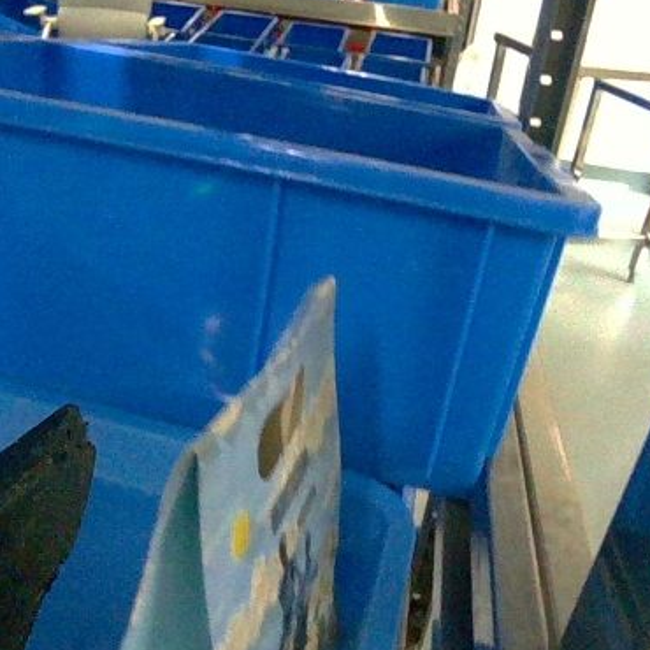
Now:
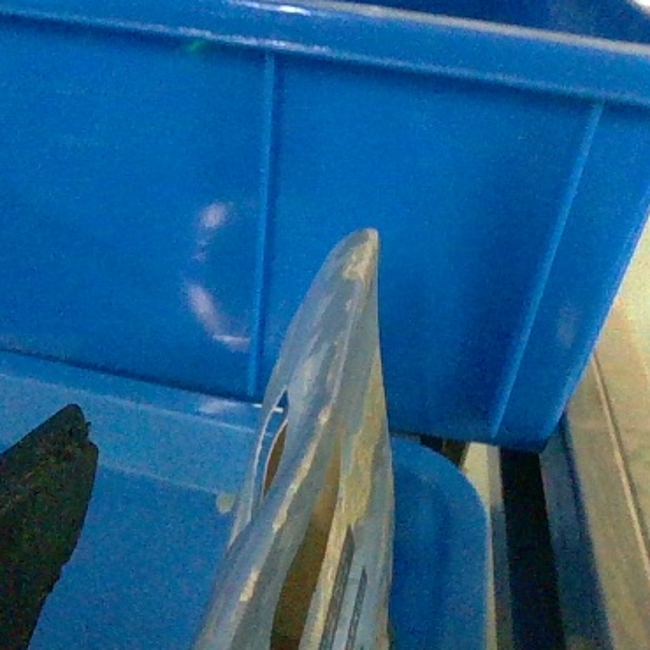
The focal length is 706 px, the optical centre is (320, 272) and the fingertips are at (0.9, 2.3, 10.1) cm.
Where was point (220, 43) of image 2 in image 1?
[241, 170]
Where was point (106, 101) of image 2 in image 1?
[153, 204]
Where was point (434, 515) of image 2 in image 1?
[377, 525]
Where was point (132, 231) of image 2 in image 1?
[166, 299]
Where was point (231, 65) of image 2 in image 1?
[247, 186]
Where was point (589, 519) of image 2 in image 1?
[496, 537]
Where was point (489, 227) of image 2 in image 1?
[424, 309]
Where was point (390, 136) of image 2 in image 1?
[358, 241]
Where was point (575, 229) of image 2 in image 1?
[484, 312]
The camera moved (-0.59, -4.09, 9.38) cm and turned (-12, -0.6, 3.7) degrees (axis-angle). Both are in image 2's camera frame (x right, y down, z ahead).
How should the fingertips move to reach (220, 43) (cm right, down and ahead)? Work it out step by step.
Same point in image 1: (241, 170)
Lens distortion: small
With the camera's turn undone = (241, 170) rotated by (12, 0.6, -3.7) degrees = (233, 18)
Shift in y = 18 − 43 = -25 px
Pixels from centre = 18 − 272 = -254 px
Depth = (focal length × move down − pixels from centre × move ahead) / shift = (706 × (-4.09) − (-254) × 9.38) / (-25) = (-2887.54 − (-2382.52)) / (-25) = -505.02 / (-25) = 20.2 cm
Right of the camera = (x − centre x) × depth / focal length = (220 − 320) × 20.2 / 706 = -2.9 cm
Down from the camera = (y − centre y) × depth / focal length = (43 − 272) × 20.2 / 706 = -6.6 cm
Offset = (right, down, depth) − fingertips = (-2.9, -6.6, 20.2) − (0.9, 2.3, 10.1) = (-3.8, -8.9, 10.1) cm
Would closing now pinch that exact spot? no
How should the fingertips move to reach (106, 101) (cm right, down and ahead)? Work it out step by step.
Same point in image 1: (153, 204)
Lens distortion: small
With the camera's turn undone = (153, 204) rotated by (12, 0.6, -3.7) degrees = (145, 61)
Shift in y = 61 − 101 = -40 px
Pixels from centre = 61 − 272 = -211 px
Depth = (focal length × move down − pixels from centre × move ahead) / shift = (706 × (-4.09) − (-211) × 9.38) / (-40) = (-2887.54 − (-1979.18)) / (-40) = -908.36 / (-40) = 22.7 cm
Right of the camera = (x − centre x) × depth / focal length = (106 − 320) × 22.7 / 706 = -6.9 cm
Down from the camera = (y − centre y) × depth / focal length = (101 − 272) × 22.7 / 706 = -5.5 cm
Offset = (right, down, depth) − fingertips = (-6.9, -5.5, 22.7) − (0.9, 2.3, 10.1) = (-7.8, -7.8, 12.6) cm
Would closing now pinch that exact spot? no
